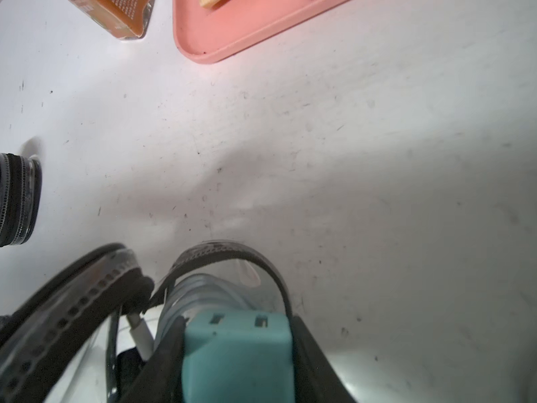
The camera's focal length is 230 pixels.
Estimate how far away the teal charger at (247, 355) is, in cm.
8.1
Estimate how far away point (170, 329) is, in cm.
8.5
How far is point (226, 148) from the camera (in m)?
0.15
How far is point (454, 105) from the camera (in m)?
0.10
